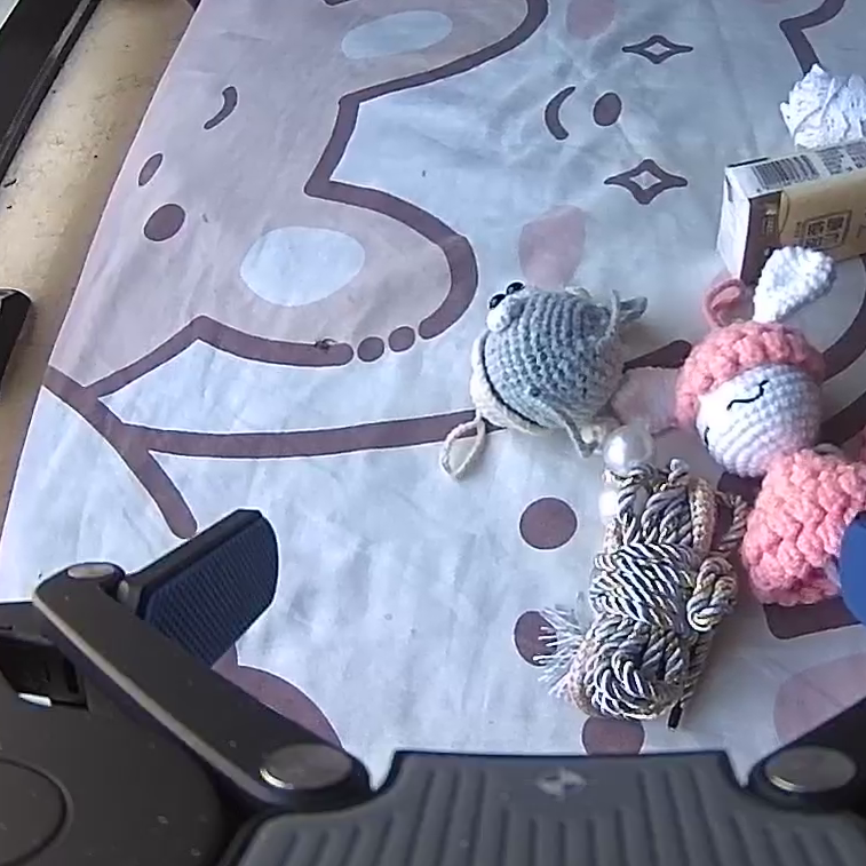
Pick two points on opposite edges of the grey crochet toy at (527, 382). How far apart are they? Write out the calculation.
True size ≈ 5.3 cm
Edge pixels: (472, 371), (613, 399)
Size in the image = √((613 - 472)² + (399 - 371)²) = 144 px
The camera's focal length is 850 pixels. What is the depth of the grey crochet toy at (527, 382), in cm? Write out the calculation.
Depth = focal length · true size / size in the image = 850 · 5.3 / 144 = 31.3 cm
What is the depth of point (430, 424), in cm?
34.1
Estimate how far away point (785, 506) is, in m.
0.265
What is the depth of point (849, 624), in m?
0.283
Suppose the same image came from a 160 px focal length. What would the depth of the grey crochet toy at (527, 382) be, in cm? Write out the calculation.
Depth = focal length · true size / size in the image = 160 · 5.3 / 144 = 5.9 cm
